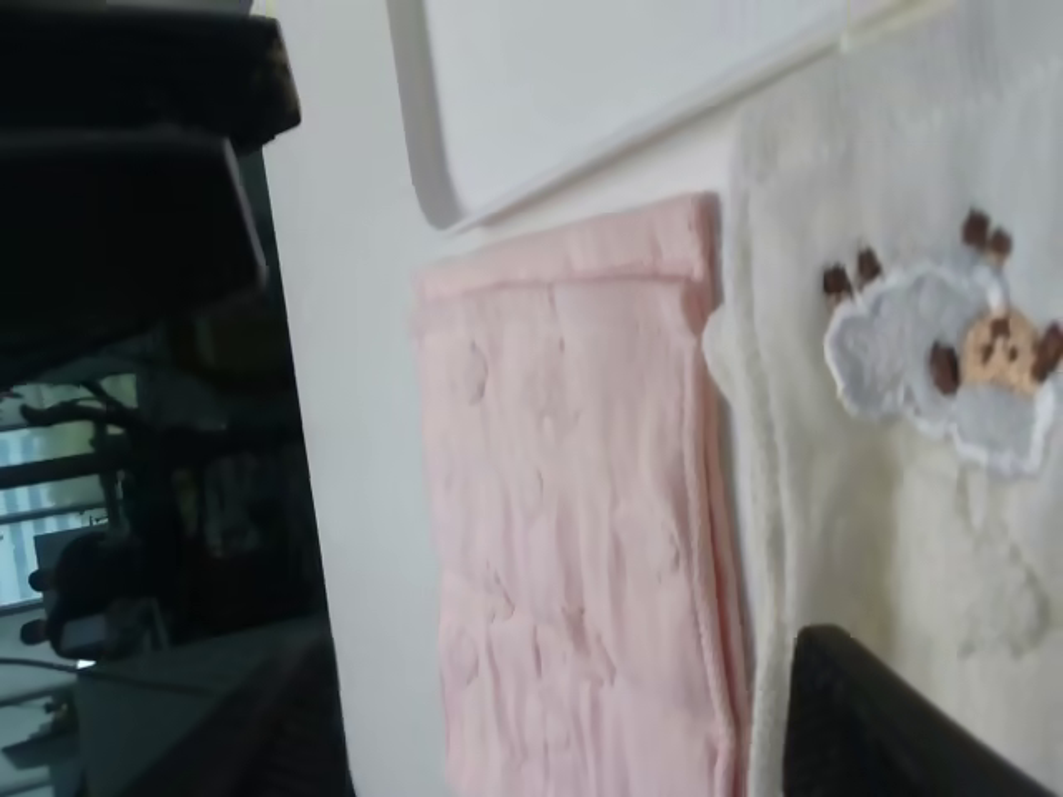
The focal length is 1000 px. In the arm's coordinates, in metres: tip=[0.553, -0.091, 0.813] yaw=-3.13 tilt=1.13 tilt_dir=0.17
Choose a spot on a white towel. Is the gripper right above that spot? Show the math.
White towel: pixel (884, 538)
Spot straight below the gripper: (920, 537)
Error right in the picture ≈ -0.005 m
Error up in the picture ≈ -0.003 m
Picture right, in the arm's axes = (cos(yaw), sin(yaw)) = (cos(-3.13), sin(-3.13)) = (-1.000, -0.012)
Picture up, in the arm's axes = (-sin(yaw), cos(yaw)) = (0.012, -1.000)
Move = error right × picture right + error up × picture up = -0.005 × (-1.000, -0.012) + (-0.003) × (0.012, -1.000) = (0.005, 0.003) m
Goal = tip + move = (0.553, -0.091) + (0.005, 0.003) = (0.558, -0.088) m
Distance to move = √(0.005² + 0.003²) = 0.006 m
Lined up (within 0.02 m)? 0.006 < 0.02, so yes
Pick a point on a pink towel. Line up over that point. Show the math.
Pink towel: pixel (592, 663)
Spot straight below the gripper: (920, 537)
Error right in the picture ≈ -0.127 m
Error up in the picture ≈ -0.149 m
Picture right, in the arm's axes = (cos(yaw), sin(yaw)) = (cos(-3.13), sin(-3.13)) = (-1.000, -0.012)
Picture up, in the arm's axes = (-sin(yaw), cos(yaw)) = (0.012, -1.000)
Move = error right × picture right + error up × picture up = -0.127 × (-1.000, -0.012) + (-0.149) × (0.012, -1.000) = (0.125, 0.151) m
Goal = tip + move = (0.553, -0.091) + (0.125, 0.151) = (0.678, 0.060) m
Distance to move = √(0.125² + 0.151²) = 0.196 m
Lined up to begin with (within 0.02 m)? 0.196 ≥ 0.02, so no
